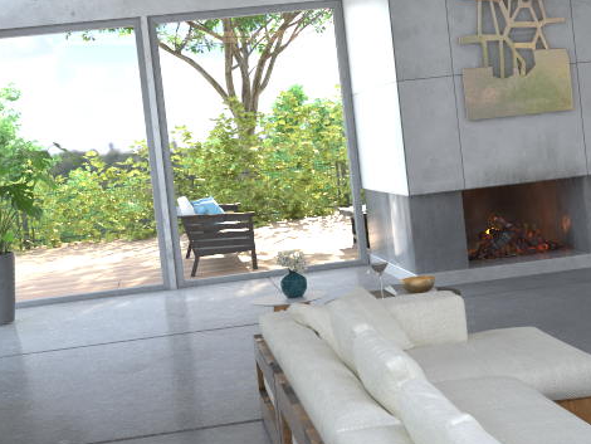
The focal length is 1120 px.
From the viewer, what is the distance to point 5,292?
9.71m

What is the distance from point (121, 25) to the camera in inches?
425

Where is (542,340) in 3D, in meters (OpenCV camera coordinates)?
(1.12, 0.53, 5.05)

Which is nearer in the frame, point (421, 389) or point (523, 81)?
point (421, 389)

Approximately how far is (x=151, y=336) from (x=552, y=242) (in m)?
3.75

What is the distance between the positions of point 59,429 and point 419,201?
4.35 meters

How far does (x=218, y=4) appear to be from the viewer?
1088 cm

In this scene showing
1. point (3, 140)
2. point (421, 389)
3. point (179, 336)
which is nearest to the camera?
point (421, 389)

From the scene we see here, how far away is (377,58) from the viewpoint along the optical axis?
31.7ft

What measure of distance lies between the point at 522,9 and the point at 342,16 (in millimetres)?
2478

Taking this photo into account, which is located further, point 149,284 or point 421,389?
point 149,284

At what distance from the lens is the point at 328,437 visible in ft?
10.5

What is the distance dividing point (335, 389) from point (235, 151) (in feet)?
25.1

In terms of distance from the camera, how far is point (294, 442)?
4.13m

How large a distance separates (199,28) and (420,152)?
301 cm

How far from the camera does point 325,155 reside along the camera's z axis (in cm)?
1116

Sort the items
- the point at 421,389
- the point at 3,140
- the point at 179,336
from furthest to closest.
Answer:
the point at 3,140
the point at 179,336
the point at 421,389

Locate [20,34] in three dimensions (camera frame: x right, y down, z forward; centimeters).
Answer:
(-264, -180, 1070)

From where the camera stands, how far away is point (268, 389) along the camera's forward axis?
16.5ft

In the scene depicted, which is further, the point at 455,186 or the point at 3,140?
the point at 3,140

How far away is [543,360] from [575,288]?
3775 mm

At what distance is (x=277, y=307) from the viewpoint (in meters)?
5.60

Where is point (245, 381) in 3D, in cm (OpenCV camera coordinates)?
(-28, 90, 634)
